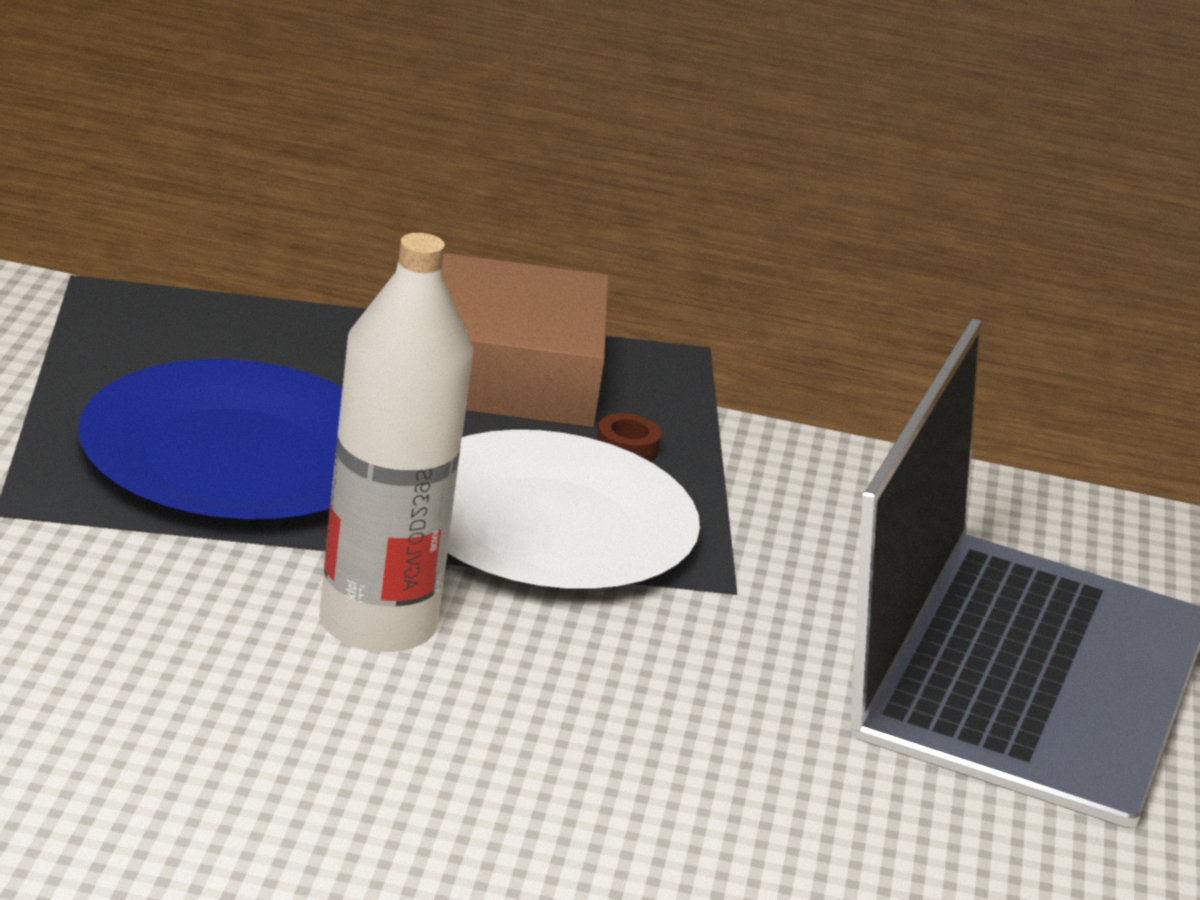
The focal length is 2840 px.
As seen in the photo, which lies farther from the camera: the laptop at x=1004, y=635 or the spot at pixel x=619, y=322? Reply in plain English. The spot at pixel x=619, y=322.
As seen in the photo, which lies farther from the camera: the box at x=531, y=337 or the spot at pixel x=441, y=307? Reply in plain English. The box at x=531, y=337.
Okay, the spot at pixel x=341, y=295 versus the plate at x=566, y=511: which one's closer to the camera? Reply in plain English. Looks like the plate at x=566, y=511.
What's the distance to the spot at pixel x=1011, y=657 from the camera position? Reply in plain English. Its depth is about 215cm.
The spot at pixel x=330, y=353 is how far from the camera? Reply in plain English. Maybe 244cm.
